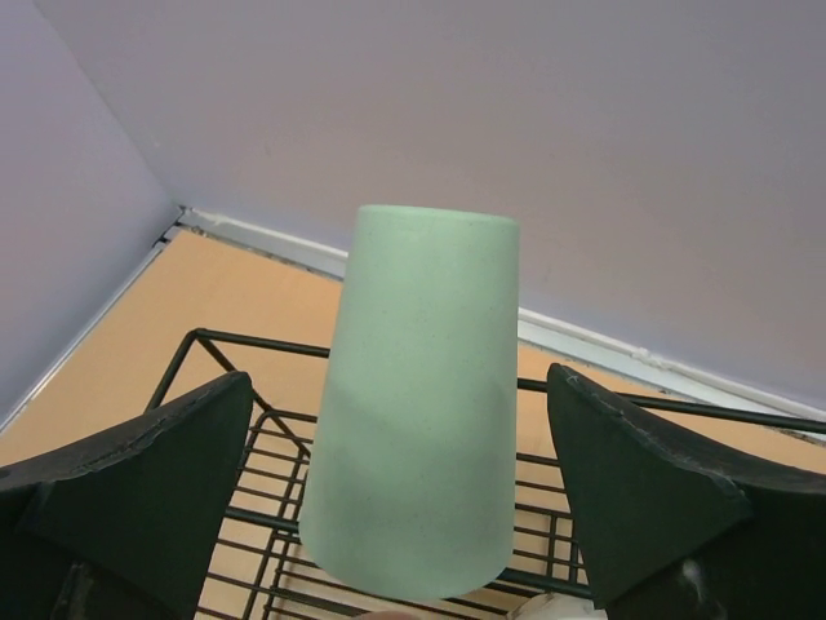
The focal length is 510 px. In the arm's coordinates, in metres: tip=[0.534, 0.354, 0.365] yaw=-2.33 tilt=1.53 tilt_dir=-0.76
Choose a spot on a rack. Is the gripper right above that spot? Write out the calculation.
Rack: at (276, 581)
Where the gripper would land: (408, 419)
Gap right in the picture ~ -0.141 m
Gap up in the picture ~ 0.003 m
Picture right, in the arm's axes = (cos(yaw), sin(yaw)) = (cos(-2.33), sin(-2.33)) = (-0.688, -0.725)
Picture up, in the arm's axes = (-sin(yaw), cos(yaw)) = (0.725, -0.688)
Move = gap right * picture right + gap up * picture up = -0.141 * (-0.688, -0.725) + 0.003 * (0.725, -0.688) = (0.099, 0.100) m
New position = tip + move = (0.534, 0.354) + (0.099, 0.100) = (0.633, 0.454) m
Distance to move = sqrt(0.099**2 + 0.100**2) = 0.141 m
Lined up (within 0.02 m)? 0.141 >= 0.02, so no
